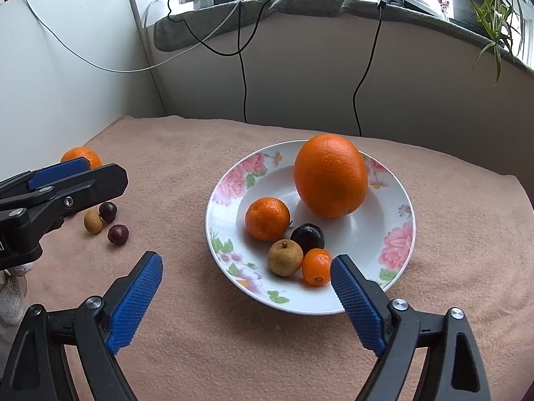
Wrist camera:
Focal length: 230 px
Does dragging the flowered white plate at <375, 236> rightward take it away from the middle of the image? yes
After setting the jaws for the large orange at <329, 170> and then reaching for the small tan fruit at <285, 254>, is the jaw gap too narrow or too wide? too wide
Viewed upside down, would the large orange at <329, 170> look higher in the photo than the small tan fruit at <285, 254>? no
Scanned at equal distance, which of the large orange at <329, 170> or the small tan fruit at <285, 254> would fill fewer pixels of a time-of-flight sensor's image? the small tan fruit
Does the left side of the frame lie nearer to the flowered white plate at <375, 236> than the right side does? no
